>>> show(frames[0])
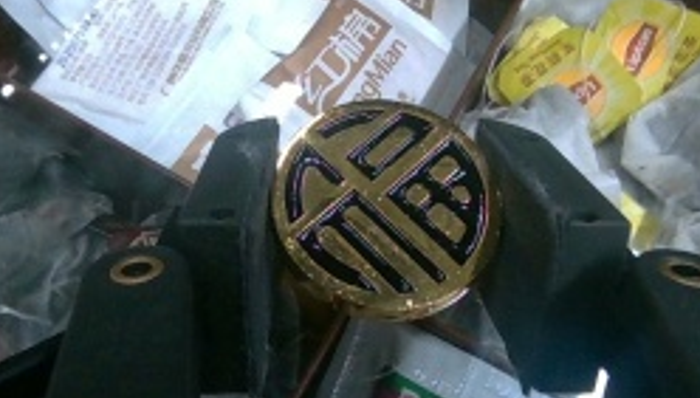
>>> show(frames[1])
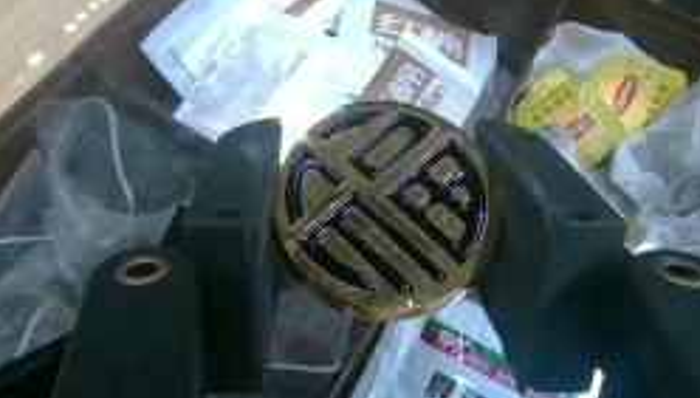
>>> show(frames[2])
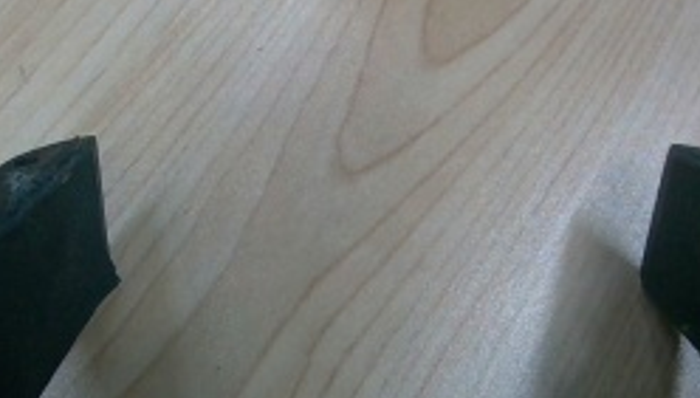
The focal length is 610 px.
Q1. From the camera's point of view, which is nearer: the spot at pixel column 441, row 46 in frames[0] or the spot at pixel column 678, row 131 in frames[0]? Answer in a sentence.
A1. The spot at pixel column 678, row 131 in frames[0] sits closer.

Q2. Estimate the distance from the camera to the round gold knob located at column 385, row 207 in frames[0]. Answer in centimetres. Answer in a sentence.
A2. It's roughly 9.2 cm from the lens.

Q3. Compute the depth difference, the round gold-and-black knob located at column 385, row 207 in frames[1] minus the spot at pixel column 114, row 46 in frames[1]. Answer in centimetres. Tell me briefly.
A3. Around -11.0 cm, I think.

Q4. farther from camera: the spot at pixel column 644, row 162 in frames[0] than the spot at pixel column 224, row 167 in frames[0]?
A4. Yes

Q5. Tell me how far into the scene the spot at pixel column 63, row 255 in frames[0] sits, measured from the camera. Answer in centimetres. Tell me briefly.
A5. 13.1 cm from the camera.

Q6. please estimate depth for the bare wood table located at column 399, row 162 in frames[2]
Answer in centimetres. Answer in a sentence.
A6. It's about 10.6 cm away.

